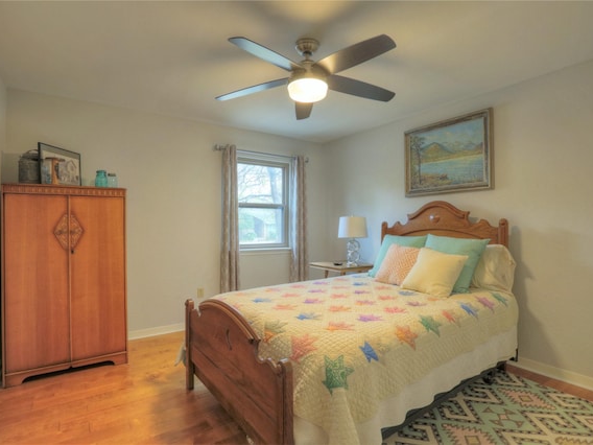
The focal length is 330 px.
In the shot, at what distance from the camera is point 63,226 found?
270 centimetres

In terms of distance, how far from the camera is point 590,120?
2.38 meters

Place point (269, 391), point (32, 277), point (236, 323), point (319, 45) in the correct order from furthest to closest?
point (32, 277)
point (319, 45)
point (236, 323)
point (269, 391)

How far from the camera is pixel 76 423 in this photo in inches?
80.0

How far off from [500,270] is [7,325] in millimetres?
3820

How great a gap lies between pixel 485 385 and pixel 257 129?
3545 millimetres

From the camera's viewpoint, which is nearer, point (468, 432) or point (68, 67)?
point (468, 432)

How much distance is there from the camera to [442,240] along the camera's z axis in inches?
116

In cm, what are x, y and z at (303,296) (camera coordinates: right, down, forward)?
(5, 54, 242)

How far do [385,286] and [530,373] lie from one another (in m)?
1.35

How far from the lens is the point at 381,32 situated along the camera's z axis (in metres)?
2.08

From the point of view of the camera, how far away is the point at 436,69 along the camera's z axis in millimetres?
2556

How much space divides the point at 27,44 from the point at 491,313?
3.68 metres

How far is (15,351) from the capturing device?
2.50m

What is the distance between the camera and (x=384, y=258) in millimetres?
3127

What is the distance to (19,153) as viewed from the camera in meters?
3.00

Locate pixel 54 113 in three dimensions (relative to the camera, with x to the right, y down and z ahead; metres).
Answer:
(-2.26, -1.02, 3.15)

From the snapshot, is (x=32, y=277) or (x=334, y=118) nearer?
(x=32, y=277)

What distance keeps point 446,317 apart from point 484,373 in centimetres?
80

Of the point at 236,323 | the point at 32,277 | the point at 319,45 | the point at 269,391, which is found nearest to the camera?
the point at 269,391

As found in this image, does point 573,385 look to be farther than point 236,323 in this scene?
Yes

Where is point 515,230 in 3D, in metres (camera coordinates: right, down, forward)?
(1.89, 0.07, 2.79)

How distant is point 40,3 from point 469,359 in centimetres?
327
